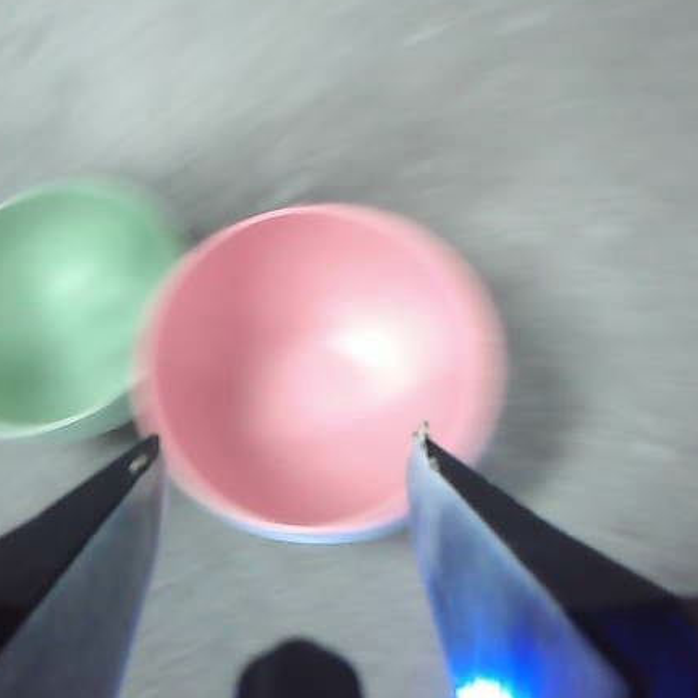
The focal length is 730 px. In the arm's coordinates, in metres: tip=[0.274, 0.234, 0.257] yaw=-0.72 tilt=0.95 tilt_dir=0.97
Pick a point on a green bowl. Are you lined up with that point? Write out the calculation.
Green bowl: at (28, 311)
Going straight down, the gripper lands at: (359, 649)
Offset right in the picture ≈ -0.193 m
Offset up in the picture ≈ 0.188 m
Picture right, in the arm's axes = (cos(yaw), sin(yaw)) = (cos(-0.72), sin(-0.72)) = (0.752, -0.659)
Picture up, in the arm's axes = (-sin(yaw), cos(yaw)) = (0.659, 0.752)
Move = offset right · picture right + offset up · picture up = -0.193 · (0.752, -0.659) + 0.188 · (0.659, 0.752) = (-0.021, 0.269) m
Goal = tip + move = (0.274, 0.234) + (-0.021, 0.269) = (0.253, 0.503) m
Distance to move = √((-0.021)² + 0.269²) = 0.270 m
Lined up (within 0.02 m)? 0.270 ≥ 0.02, so no
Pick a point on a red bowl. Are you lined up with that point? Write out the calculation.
Red bowl: at (319, 330)
Going straight down, the gripper lands at: (359, 649)
Offset right in the picture ≈ -0.015 m
Offset up in the picture ≈ 0.156 m
Picture right, in the arm's axes = (cos(yaw), sin(yaw)) = (cos(-0.72), sin(-0.72)) = (0.752, -0.659)
Picture up, in the arm's axes = (-sin(yaw), cos(yaw)) = (0.659, 0.752)
Move = offset right · picture right + offset up · picture up = -0.015 · (0.752, -0.659) + 0.156 · (0.659, 0.752) = (0.092, 0.127) m
Goal = tip + move = (0.274, 0.234) + (0.092, 0.127) = (0.366, 0.361) m
Distance to move = √(0.092² + 0.127²) = 0.157 m
Lined up (within 0.02 m)? 0.157 ≥ 0.02, so no
